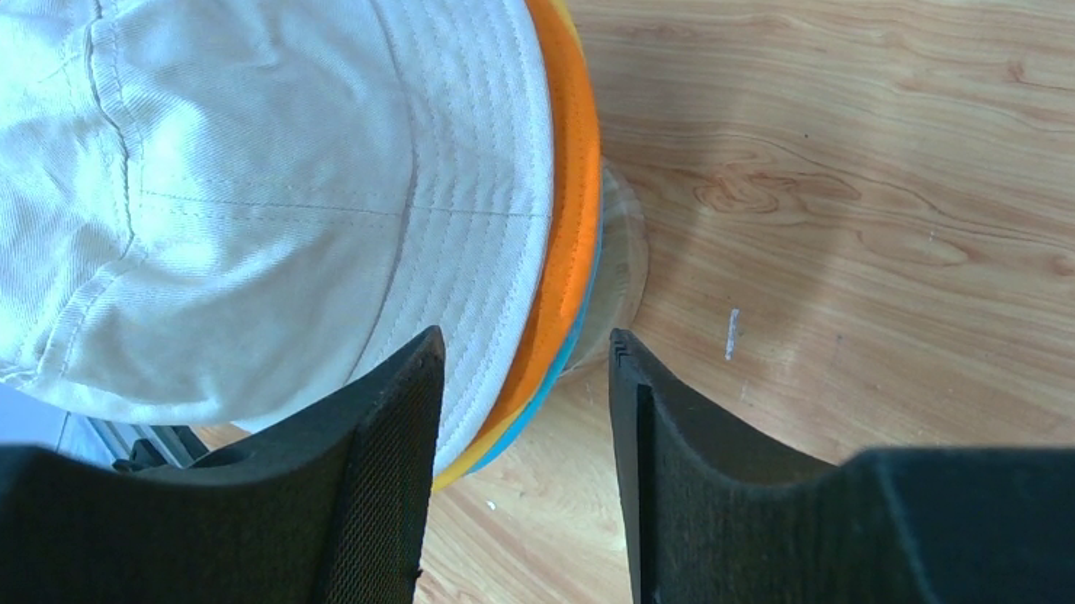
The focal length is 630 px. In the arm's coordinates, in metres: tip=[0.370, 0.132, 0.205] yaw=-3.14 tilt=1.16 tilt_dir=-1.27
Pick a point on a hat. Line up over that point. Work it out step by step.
Hat: at (249, 164)
Spot straight below the gripper: (761, 370)
Offset right in the picture ≈ -0.070 m
Offset up in the picture ≈ 0.049 m
Picture right, in the arm's axes = (cos(yaw), sin(yaw)) = (cos(-3.14), sin(-3.14)) = (-1.000, -0.002)
Picture up, in the arm's axes = (-sin(yaw), cos(yaw)) = (0.002, -1.000)
Move = offset right × picture right + offset up × picture up = -0.070 × (-1.000, -0.002) + 0.049 × (0.002, -1.000) = (0.070, -0.049) m
Goal = tip + move = (0.370, 0.132) + (0.070, -0.049) = (0.440, 0.083) m
Distance to move = √(0.070² + (-0.049)²) = 0.085 m
Already lined up (within 0.02 m)? 0.085 ≥ 0.02, so no
